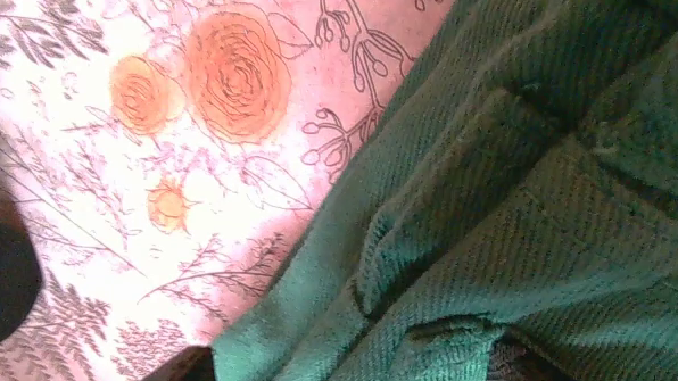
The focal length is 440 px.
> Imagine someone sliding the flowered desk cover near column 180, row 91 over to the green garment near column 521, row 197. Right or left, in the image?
right
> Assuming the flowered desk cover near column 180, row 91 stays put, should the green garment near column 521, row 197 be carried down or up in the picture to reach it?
up
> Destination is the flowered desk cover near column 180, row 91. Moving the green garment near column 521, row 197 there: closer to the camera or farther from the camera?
farther
